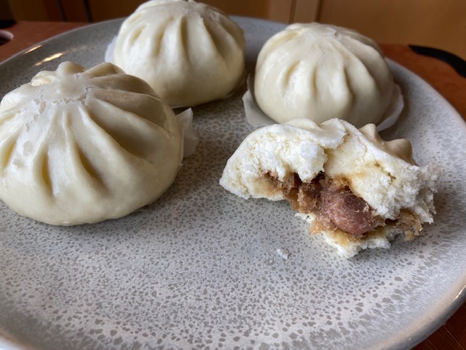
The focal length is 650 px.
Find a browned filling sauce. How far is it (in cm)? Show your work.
Pixel: (337, 206)
Edge pixels: (264, 176), (417, 234)
Size in pixels = √((417 − 264)² + (234 − 176)²) = 164 px
Actual size ≈ 6.4 cm
Depth = focal length × actual size ÷ size in pixels = 650 × 6.4 ÷ 164 = 25.4 cm
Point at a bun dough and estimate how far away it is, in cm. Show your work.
Pixel: (338, 165)
Edge pixels: (237, 149), (432, 200)
Size in pixels = √((432 − 237)² + (200 − 149)²) = 202 px
Actual size ≈ 7.9 cm
Depth = focal length × actual size ÷ size in pixels = 650 × 7.9 ÷ 202 = 25.4 cm
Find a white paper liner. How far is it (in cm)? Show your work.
Pixel: (267, 120)
Edge pixels: (244, 106), (401, 110)
Size in pixels = √((401 − 244)² + (110 − 106)²) = 157 px
Actual size ≈ 7.7 cm
Depth = focal length × actual size ÷ size in pixels = 650 × 7.7 ÷ 157 = 31.9 cm
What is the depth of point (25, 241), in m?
0.257
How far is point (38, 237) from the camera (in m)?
0.258
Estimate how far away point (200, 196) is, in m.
0.278
